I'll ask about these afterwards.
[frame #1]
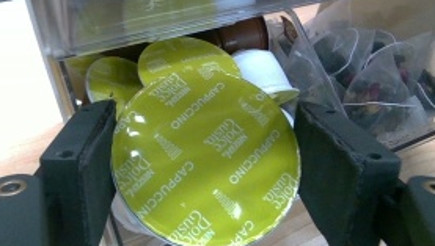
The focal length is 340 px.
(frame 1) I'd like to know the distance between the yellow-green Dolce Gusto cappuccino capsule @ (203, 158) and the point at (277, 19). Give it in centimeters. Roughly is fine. 18 cm
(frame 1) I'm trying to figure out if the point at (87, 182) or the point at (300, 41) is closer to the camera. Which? The point at (87, 182)
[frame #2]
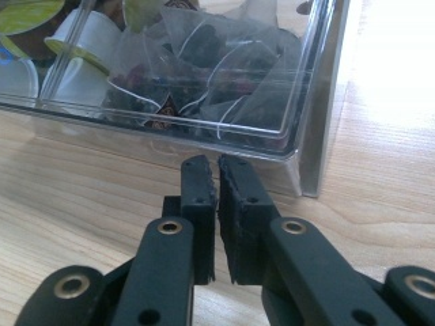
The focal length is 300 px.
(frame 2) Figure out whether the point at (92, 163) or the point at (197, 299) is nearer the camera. The point at (197, 299)
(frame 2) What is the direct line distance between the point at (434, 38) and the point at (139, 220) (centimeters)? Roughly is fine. 29 cm
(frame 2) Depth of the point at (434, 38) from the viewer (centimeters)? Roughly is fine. 27 cm
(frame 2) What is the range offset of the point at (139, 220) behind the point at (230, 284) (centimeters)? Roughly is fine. 3 cm
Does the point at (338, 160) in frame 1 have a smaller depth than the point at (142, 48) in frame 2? Yes
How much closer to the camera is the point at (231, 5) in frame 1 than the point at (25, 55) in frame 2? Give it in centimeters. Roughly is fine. 4 cm
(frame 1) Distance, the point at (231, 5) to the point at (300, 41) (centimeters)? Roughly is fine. 8 cm
